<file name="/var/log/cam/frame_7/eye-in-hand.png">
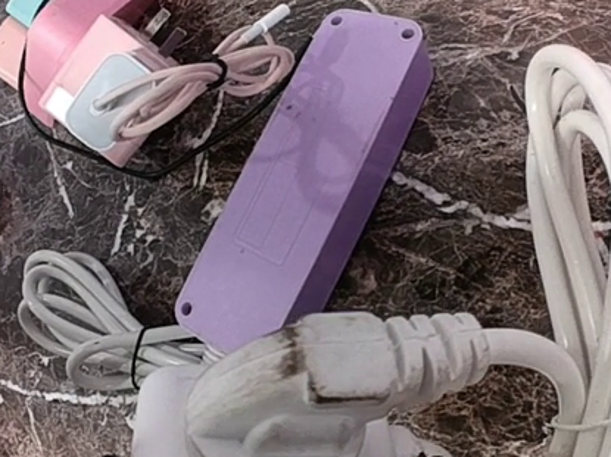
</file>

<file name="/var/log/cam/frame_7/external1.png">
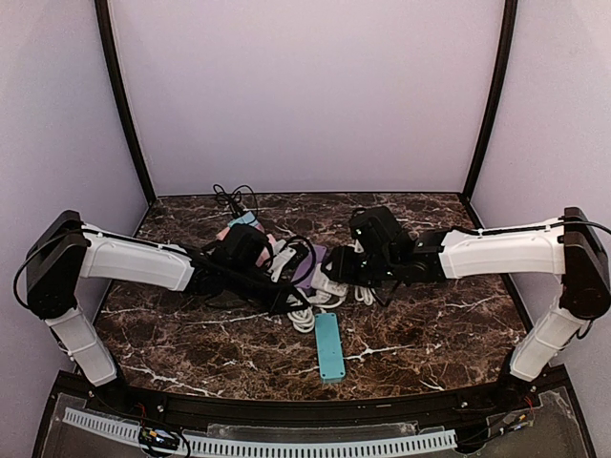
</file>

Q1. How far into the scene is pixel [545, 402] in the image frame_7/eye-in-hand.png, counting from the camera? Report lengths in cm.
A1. 17.4 centimetres.

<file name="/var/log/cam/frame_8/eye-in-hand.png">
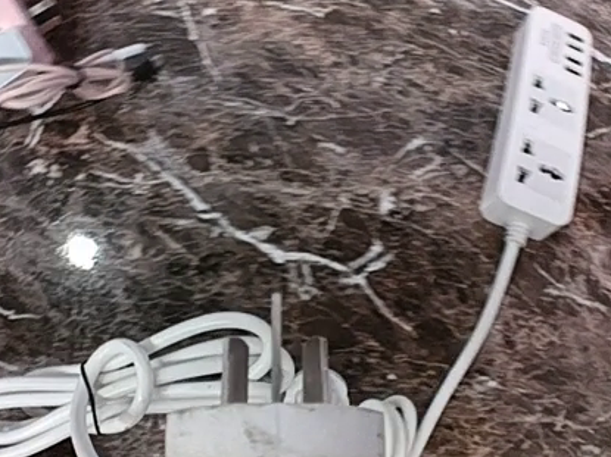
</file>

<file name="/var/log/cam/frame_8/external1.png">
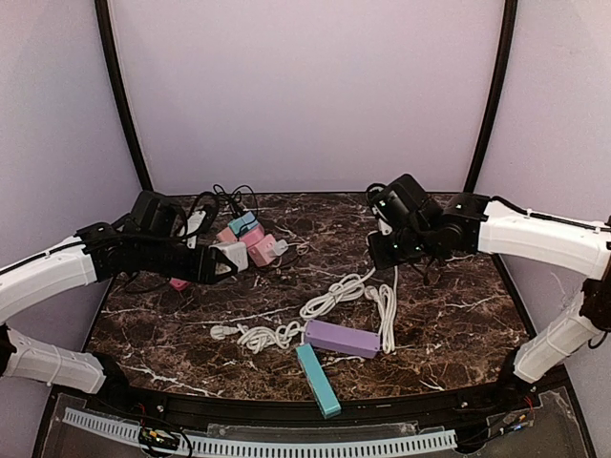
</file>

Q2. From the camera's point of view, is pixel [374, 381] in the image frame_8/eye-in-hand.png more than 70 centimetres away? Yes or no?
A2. No.

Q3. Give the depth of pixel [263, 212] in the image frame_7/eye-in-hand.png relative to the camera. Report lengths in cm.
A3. 20.3 centimetres.

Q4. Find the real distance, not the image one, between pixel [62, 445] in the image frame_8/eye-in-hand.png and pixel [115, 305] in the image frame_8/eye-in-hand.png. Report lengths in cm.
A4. 9.1 centimetres.

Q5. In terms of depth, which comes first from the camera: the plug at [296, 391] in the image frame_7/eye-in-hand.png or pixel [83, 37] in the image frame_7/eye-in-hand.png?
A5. The plug at [296, 391] in the image frame_7/eye-in-hand.png.

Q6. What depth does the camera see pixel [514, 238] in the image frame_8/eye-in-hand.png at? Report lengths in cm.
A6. 27.9 centimetres.

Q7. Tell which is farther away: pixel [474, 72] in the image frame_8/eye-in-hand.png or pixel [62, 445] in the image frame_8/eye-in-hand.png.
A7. Pixel [474, 72] in the image frame_8/eye-in-hand.png.

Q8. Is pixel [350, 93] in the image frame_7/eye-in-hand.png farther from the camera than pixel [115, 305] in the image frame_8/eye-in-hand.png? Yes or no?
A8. No.

